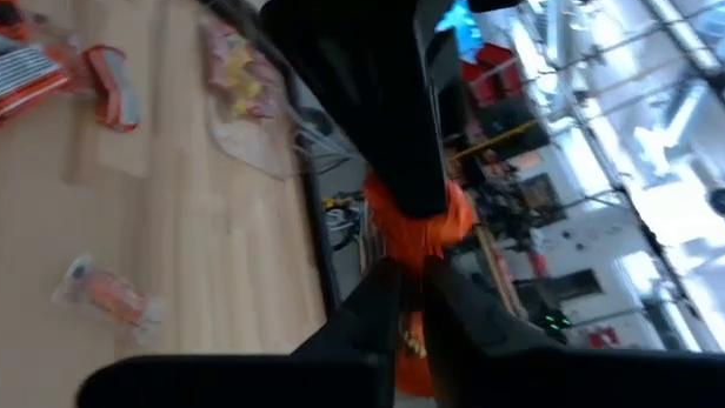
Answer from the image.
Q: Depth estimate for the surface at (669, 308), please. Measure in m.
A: The camera is 3.27 m from the surface at (669, 308).
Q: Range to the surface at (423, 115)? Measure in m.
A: Roughly 0.11 m.
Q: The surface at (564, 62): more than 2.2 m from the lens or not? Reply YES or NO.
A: YES
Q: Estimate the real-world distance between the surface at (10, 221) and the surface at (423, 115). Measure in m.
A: 0.26 m
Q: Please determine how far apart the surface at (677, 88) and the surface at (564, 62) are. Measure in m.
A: The distance is about 1.01 m.
